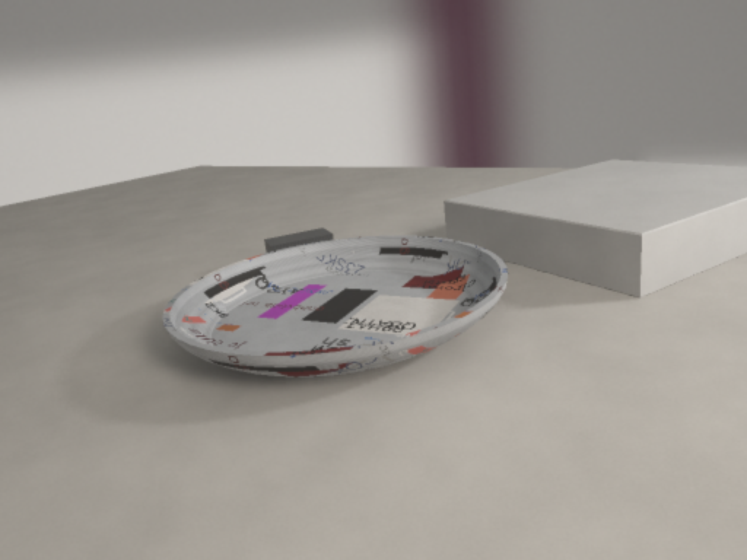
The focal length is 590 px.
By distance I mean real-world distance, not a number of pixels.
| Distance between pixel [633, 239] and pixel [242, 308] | 191 millimeters |
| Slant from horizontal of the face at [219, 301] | 38 deg |
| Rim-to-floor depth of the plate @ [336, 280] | 16 millimeters |
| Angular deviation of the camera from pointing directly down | 72 deg |
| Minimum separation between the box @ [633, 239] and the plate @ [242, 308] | 32 millimeters |
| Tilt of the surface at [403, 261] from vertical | 53 deg |
